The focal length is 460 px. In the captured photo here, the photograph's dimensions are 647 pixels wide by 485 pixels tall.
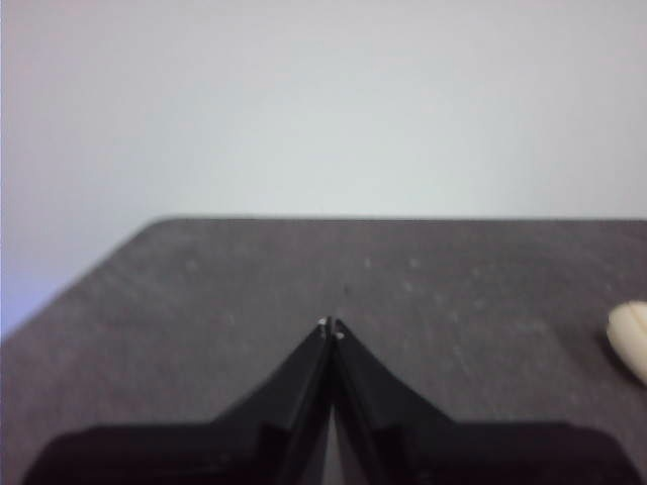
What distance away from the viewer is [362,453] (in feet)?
0.270

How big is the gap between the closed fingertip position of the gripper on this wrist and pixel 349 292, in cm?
41.3

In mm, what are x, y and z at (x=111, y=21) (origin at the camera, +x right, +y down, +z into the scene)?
(-331, -334, 695)

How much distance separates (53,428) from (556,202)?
0.745 m

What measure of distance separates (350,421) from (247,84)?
27.71 inches

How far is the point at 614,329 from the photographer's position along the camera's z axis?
409 millimetres

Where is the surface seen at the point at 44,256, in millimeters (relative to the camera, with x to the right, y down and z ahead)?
(-517, 24, 834)

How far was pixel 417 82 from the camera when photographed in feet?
2.332

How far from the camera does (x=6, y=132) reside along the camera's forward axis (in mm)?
757

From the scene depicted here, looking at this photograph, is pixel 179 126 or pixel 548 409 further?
pixel 179 126

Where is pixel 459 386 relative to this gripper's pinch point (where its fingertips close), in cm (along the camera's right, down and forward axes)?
(10.9, 9.5, 25.7)

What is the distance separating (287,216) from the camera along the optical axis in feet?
2.605

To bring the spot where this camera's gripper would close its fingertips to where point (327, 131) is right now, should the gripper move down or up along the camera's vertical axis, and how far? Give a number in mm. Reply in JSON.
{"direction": "up", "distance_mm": 207}

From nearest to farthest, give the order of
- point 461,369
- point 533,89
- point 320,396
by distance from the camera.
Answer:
point 320,396 → point 461,369 → point 533,89

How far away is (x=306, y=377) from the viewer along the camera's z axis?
0.312ft

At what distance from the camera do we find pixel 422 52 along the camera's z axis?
2.284 feet

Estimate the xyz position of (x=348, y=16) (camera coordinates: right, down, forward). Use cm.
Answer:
(2.5, -33.7, 68.5)

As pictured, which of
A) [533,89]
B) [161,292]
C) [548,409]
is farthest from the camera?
[533,89]

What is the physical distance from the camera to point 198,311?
506mm

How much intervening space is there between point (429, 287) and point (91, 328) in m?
0.377

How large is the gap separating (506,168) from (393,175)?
0.596 ft

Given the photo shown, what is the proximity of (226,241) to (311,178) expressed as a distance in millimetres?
179

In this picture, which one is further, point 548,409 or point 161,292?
point 161,292

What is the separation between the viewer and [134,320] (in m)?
0.491

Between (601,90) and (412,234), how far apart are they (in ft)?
1.173

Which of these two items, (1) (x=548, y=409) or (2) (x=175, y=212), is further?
(2) (x=175, y=212)

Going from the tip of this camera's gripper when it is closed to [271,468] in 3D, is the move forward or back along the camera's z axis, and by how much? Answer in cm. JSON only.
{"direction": "back", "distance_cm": 7.1}
